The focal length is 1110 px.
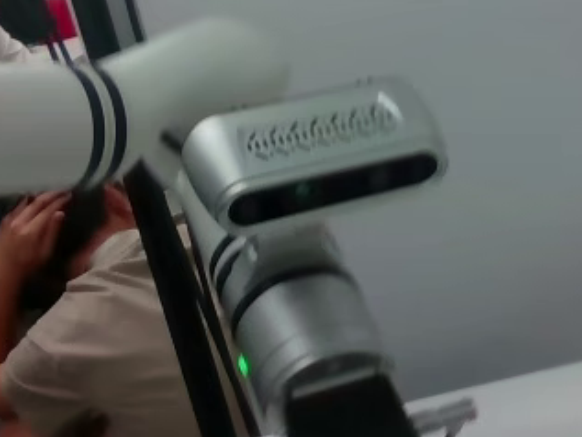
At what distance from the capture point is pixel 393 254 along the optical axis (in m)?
0.86

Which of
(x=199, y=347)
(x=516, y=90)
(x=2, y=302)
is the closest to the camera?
(x=516, y=90)

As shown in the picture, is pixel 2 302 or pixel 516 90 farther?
pixel 2 302

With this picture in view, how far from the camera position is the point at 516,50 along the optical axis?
0.80 meters

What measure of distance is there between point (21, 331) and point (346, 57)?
1.00m

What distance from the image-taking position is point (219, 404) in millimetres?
1247

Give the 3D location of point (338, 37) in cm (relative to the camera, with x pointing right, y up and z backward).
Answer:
(3.5, 13.3, -80.7)

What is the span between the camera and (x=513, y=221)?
2.754 ft

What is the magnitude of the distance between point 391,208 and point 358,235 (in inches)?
1.36

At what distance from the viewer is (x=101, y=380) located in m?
1.47

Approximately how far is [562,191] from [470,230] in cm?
7.5

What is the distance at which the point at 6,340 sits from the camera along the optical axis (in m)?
1.67

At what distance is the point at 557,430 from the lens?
2.287ft

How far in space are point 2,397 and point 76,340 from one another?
0.660 ft

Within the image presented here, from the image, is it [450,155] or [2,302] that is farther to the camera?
[2,302]

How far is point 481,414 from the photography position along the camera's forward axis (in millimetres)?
741

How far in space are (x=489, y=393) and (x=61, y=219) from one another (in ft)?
3.26

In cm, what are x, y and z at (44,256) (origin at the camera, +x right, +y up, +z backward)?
(-35.5, -5.4, -163.7)

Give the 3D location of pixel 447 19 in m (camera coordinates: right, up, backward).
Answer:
(0.113, 0.144, -0.794)

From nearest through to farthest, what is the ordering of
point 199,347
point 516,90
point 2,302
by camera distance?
point 516,90 → point 199,347 → point 2,302

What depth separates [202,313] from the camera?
1.22m

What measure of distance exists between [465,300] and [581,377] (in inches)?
5.40
